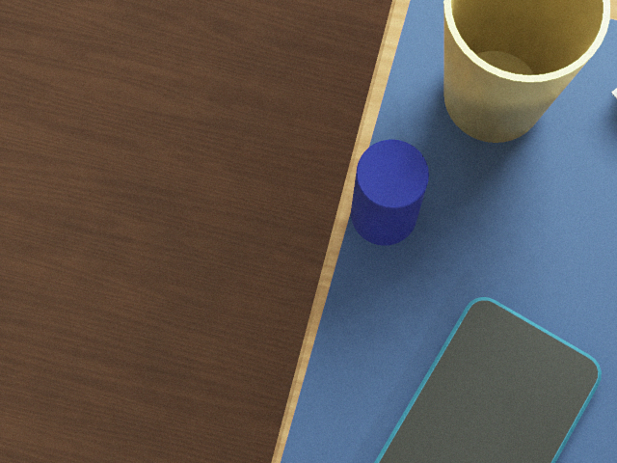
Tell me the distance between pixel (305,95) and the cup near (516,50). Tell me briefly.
That's roughly 0.77 meters.

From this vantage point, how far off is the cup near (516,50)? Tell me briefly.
Close to 0.78 meters.

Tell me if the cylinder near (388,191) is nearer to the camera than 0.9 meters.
Yes.

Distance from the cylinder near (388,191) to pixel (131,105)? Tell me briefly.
roughly 0.87 meters

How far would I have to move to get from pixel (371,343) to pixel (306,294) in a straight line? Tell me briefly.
I'd say 0.74 meters.

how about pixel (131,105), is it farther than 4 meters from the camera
No.

